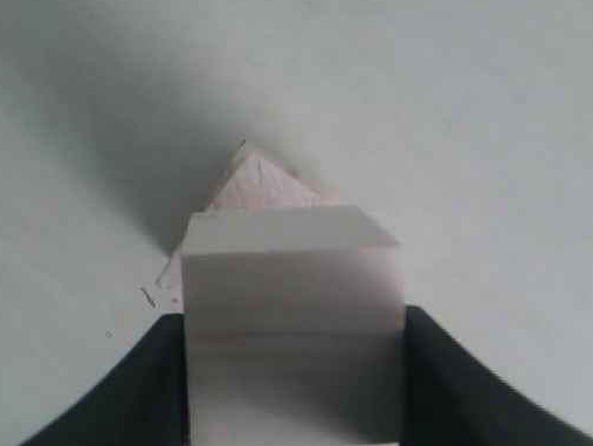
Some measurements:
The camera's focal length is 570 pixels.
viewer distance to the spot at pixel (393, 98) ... 36.5 cm.
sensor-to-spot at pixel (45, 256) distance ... 35.3 cm.
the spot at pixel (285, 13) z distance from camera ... 36.1 cm.
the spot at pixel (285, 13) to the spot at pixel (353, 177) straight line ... 11.3 cm.
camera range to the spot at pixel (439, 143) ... 36.7 cm.
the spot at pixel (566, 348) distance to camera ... 37.2 cm.
